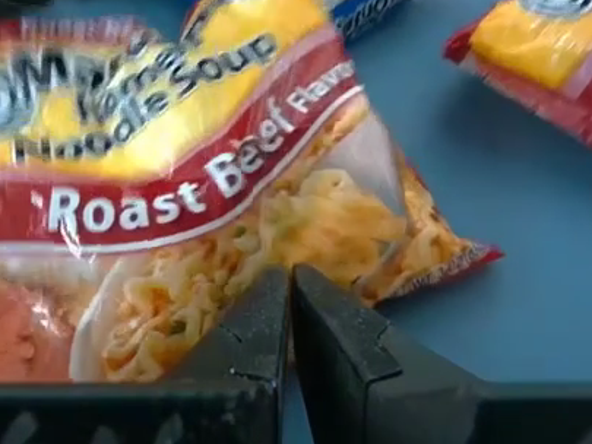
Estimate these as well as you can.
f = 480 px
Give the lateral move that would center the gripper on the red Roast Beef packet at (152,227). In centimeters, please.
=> left 2.9
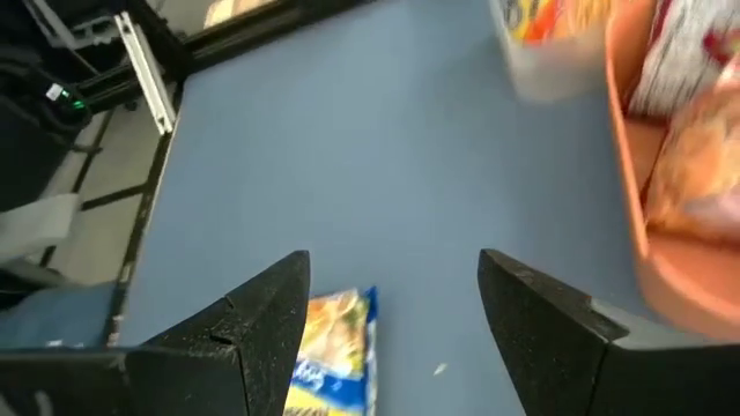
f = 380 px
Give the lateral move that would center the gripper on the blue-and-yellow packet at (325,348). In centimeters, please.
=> left 3.7
